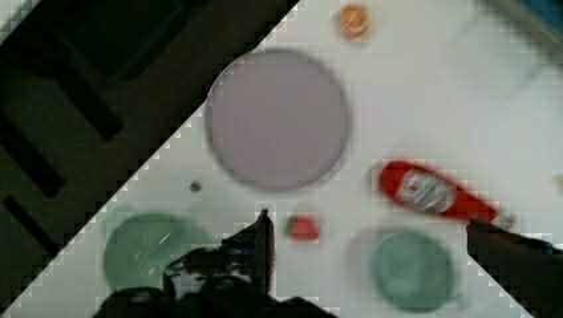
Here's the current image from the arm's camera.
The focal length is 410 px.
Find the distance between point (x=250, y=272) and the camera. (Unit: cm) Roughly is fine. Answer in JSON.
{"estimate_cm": 11}
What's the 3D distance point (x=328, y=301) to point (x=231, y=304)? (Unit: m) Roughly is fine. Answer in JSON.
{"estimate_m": 0.59}
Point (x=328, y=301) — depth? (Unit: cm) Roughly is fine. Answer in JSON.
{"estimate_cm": 64}
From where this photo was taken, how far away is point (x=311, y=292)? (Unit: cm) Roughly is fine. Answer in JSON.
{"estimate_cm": 64}
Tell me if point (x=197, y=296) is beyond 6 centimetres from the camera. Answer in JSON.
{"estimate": true}
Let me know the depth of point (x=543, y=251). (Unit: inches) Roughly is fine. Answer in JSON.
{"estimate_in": 5}
